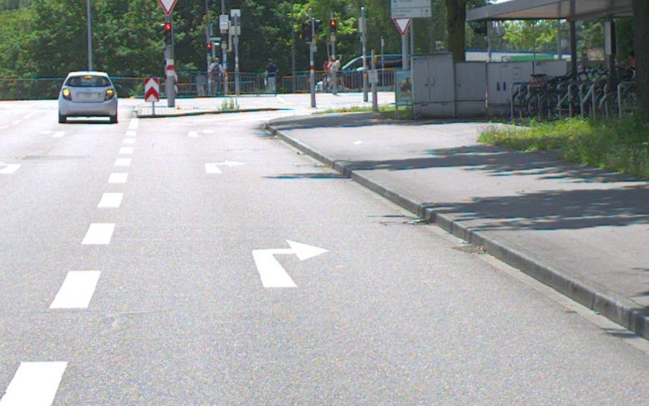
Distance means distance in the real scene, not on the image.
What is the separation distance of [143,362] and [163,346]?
2.61 ft

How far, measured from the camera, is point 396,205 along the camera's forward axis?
93.1 feet

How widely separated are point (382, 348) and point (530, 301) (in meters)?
2.94

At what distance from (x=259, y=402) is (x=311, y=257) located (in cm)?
922

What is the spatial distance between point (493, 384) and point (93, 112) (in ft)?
195

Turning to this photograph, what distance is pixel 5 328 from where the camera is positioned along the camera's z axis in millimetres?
15212

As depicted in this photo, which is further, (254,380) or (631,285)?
(631,285)

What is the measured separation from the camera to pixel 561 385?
12.2 m

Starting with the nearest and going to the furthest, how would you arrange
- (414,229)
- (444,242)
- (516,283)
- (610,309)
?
(610,309) → (516,283) → (444,242) → (414,229)

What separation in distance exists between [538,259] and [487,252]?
169cm

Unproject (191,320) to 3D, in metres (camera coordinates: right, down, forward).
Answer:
(-0.84, 0.74, 15.62)

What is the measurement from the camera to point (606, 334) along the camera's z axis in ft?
47.9

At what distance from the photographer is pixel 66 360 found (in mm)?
13452

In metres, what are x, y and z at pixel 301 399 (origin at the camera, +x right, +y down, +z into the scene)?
(-0.11, 0.93, 11.77)

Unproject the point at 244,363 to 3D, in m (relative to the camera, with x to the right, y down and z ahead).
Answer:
(-0.43, 0.86, 13.32)

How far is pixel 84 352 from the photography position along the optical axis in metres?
13.9

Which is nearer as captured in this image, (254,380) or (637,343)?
(254,380)

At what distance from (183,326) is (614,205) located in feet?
34.7

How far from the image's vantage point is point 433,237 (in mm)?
23187

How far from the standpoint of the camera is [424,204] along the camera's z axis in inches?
1115

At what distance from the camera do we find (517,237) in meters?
21.5

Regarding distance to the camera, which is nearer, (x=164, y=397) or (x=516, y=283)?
(x=164, y=397)

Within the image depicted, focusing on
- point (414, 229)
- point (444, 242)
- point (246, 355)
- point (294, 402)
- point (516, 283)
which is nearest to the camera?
point (294, 402)
